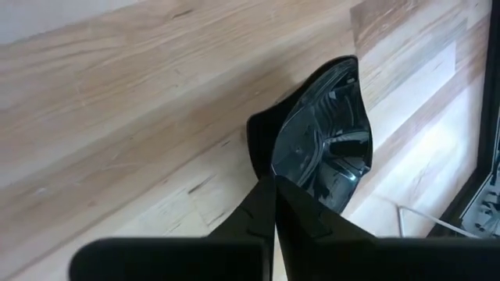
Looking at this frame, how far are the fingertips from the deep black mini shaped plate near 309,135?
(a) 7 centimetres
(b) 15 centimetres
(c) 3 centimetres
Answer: c
